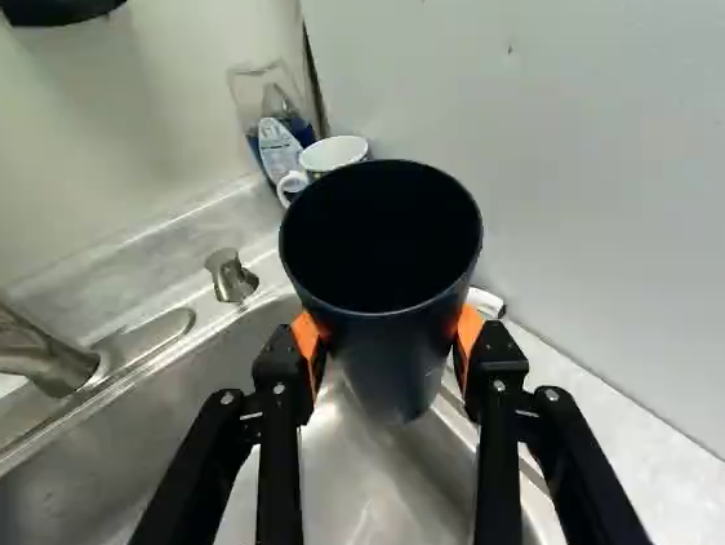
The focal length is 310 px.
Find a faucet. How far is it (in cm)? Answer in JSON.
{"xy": [235, 283], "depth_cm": 41.9}
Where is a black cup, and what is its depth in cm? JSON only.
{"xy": [381, 240], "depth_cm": 18.0}
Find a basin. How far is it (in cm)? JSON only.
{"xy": [383, 487], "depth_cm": 41.5}
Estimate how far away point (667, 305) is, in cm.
21.5
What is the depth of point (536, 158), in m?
0.237
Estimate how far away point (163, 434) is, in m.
0.387
